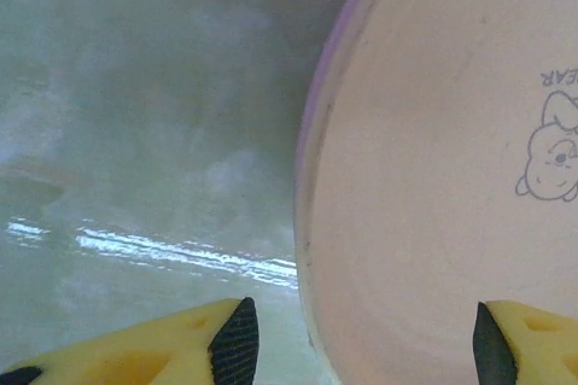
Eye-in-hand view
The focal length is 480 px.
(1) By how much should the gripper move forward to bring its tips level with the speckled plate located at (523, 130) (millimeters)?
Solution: 67 millimetres
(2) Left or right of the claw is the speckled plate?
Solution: right
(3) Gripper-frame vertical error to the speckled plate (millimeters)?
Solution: up 3 millimetres
